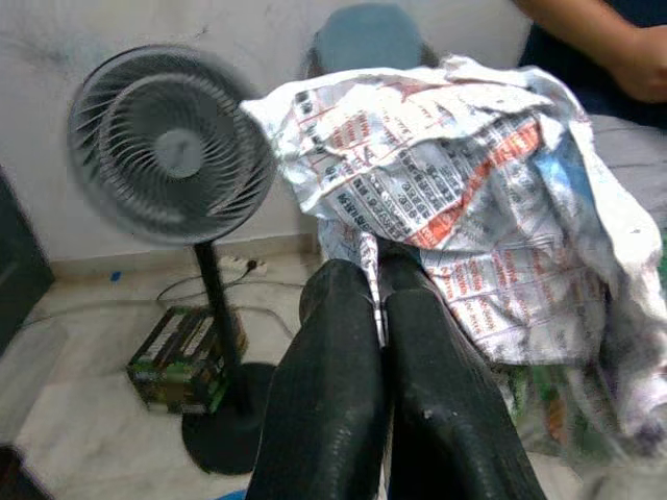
### Compute the depth of the surface at (127, 191) in camera coordinates. Give it in mm.
558

### How far is the surface at (564, 317) from where the picture was taken in mm?
96

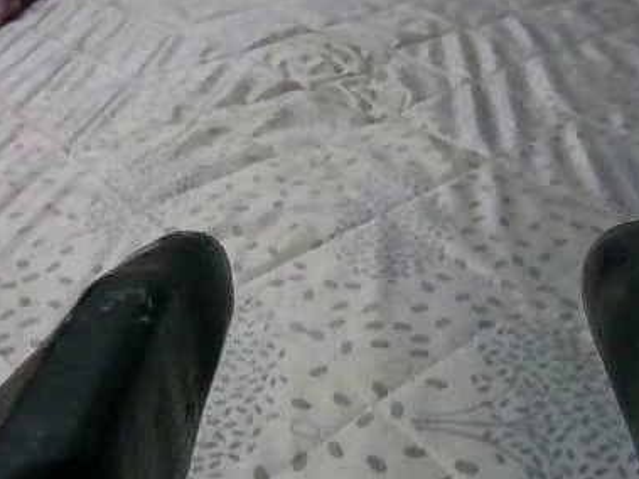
### Compute the depth of the surface at (107, 29) in camera coordinates. Give it in mm.
678

### How far is the surface at (51, 353) from where the picture was taken in mm?
67

